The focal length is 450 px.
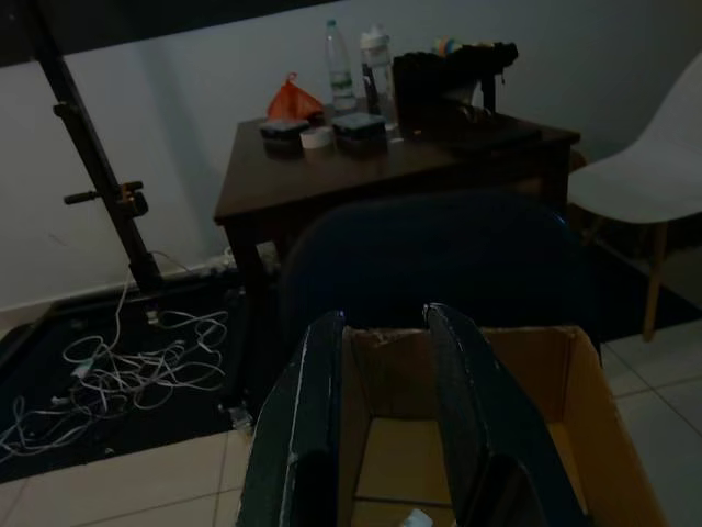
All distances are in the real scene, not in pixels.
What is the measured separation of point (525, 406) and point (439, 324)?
28 mm

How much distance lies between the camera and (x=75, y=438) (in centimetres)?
124.6

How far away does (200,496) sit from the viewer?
1.036 m

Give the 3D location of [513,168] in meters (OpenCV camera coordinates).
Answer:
(0.301, -0.162, 0.821)

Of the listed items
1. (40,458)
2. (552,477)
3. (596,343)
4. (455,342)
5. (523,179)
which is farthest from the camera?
(40,458)

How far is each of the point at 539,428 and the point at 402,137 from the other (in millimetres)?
965

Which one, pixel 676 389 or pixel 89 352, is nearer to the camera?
pixel 676 389

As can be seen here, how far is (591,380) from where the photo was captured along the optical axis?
47.0 centimetres

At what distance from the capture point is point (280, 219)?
780 millimetres

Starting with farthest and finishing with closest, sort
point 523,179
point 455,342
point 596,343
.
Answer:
1. point 523,179
2. point 596,343
3. point 455,342

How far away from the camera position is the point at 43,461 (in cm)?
120.5

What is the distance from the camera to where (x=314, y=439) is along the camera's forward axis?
0.215ft

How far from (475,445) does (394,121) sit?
1.062 meters

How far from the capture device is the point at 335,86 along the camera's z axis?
4.563 feet

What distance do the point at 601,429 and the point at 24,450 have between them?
1451 millimetres

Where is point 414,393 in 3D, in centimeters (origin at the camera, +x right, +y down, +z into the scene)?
(8.7, 18.7, 61.1)

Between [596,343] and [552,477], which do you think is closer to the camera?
[552,477]

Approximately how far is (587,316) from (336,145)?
26.82 inches

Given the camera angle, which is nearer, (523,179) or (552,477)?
(552,477)

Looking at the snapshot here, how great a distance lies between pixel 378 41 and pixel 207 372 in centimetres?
106.2

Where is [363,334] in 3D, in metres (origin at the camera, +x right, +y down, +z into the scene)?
(0.017, 0.100, 0.579)

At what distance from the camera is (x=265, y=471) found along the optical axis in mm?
64

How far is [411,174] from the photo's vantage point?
2.599 feet
